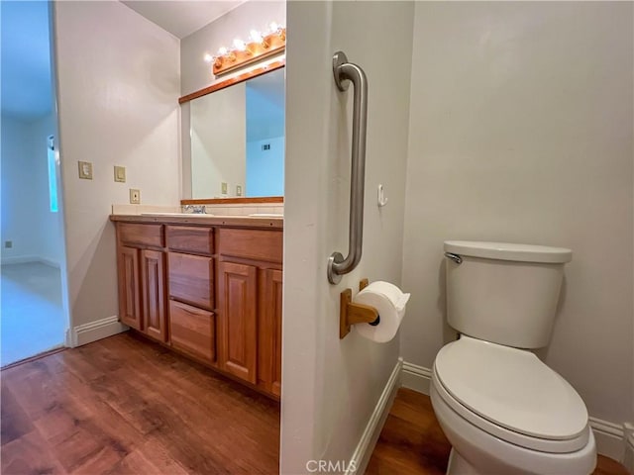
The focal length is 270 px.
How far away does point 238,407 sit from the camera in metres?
1.21

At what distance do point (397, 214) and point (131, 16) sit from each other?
2253 millimetres

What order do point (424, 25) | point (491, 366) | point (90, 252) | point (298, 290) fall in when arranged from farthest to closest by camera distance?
1. point (90, 252)
2. point (424, 25)
3. point (491, 366)
4. point (298, 290)

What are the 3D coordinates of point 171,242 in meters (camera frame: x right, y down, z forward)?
(-0.79, 0.03, 1.45)

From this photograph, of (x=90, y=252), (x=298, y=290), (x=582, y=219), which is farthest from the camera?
(x=90, y=252)

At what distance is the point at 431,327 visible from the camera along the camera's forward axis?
51.9 inches

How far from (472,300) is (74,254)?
2201mm

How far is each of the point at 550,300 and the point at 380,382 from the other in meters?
0.71

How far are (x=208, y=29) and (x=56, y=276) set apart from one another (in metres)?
3.59

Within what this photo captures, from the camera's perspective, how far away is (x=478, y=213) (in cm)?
118

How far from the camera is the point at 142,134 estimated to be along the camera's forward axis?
1950 mm

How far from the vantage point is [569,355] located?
106cm

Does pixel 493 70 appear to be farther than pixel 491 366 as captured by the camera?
Yes

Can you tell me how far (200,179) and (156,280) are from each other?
89 cm

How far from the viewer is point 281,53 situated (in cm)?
163

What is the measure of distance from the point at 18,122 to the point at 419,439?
646 cm

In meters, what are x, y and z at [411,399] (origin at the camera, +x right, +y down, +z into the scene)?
(0.46, 0.80, 1.31)

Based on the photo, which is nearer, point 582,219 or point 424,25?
point 582,219

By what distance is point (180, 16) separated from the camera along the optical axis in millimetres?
1868

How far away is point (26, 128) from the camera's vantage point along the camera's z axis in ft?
13.8

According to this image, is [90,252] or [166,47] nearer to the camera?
[90,252]

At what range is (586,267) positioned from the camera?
1.01 metres

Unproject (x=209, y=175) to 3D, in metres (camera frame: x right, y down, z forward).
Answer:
(-0.83, -0.48, 2.06)
